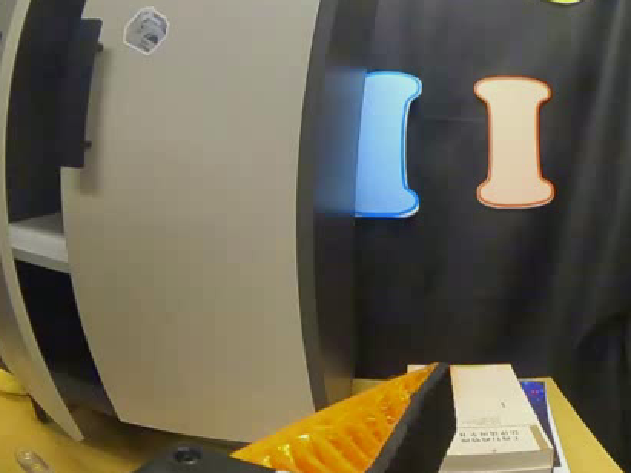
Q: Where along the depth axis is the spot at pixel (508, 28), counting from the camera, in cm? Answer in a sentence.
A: The z-distance from the camera to the spot at pixel (508, 28) is 92.2 cm.
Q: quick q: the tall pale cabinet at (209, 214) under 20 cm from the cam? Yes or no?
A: no
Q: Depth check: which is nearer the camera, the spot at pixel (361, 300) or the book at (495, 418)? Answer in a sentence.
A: When the spot at pixel (361, 300) and the book at (495, 418) are compared by distance to the camera, the closer is the book at (495, 418).
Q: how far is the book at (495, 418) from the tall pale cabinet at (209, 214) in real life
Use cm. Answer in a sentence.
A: The estimated distance from the book at (495, 418) to the tall pale cabinet at (209, 214) is 48.3 cm.
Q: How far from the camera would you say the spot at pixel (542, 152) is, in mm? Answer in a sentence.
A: The estimated depth of the spot at pixel (542, 152) from the camera is 955 mm.
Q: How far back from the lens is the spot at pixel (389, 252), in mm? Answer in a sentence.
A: The spot at pixel (389, 252) has a depth from the camera of 1005 mm.
